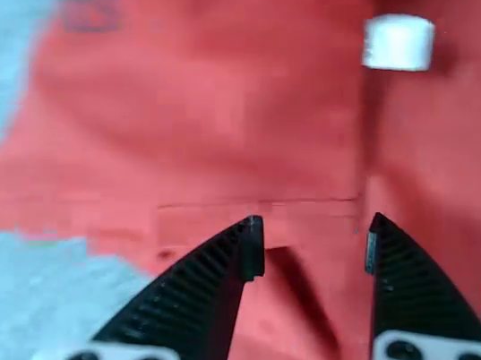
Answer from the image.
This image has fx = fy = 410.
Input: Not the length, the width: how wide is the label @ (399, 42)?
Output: 2.4 centimetres.
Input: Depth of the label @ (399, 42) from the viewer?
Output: 14.8 centimetres.
